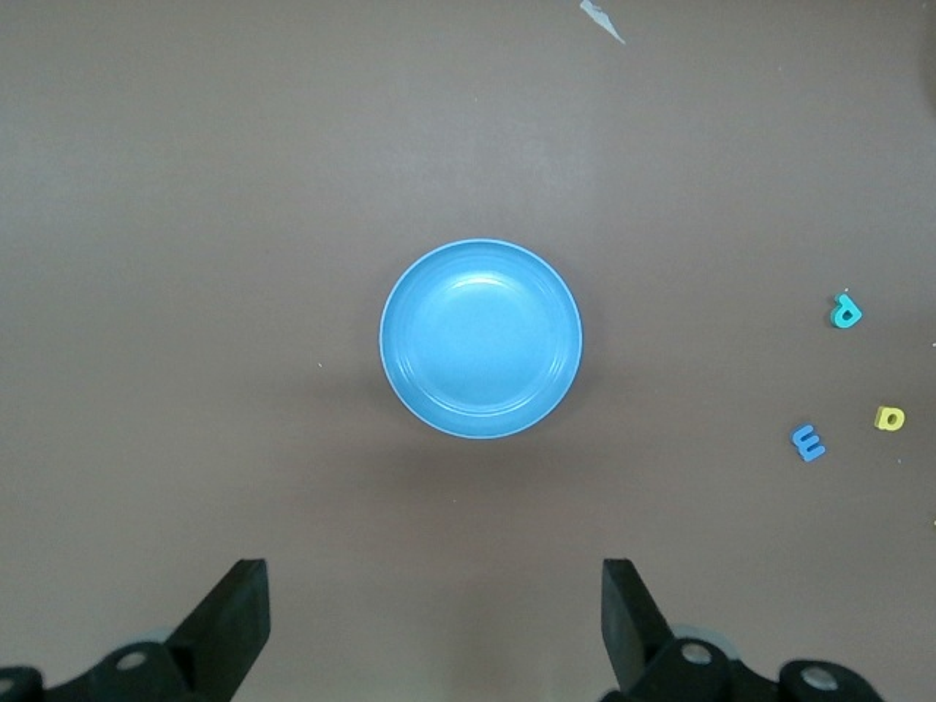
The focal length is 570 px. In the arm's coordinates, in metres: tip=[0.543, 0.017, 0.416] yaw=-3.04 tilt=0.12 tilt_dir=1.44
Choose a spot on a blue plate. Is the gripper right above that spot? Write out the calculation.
Blue plate: at (483, 340)
Where the gripper would land: (473, 335)
Gap right in the image ≈ 0.010 m
Gap up in the image ≈ -0.004 m
Image right, in the arm's axes = (cos(yaw), sin(yaw)) = (cos(-3.04), sin(-3.04)) = (-0.995, -0.101)
Image up, in the arm's axes = (-sin(yaw), cos(yaw)) = (0.101, -0.995)
Move = gap right × image right + gap up × image up = 0.010 × (-0.995, -0.101) + (-0.004) × (0.101, -0.995) = (-0.010, 0.003) m
New position = tip + move = (0.543, 0.017) + (-0.010, 0.003) = (0.533, 0.020) m
Distance to move = √((-0.010)² + 0.003²) = 0.010 m
Lined up (within 0.02 m)? 0.010 < 0.02, so yes
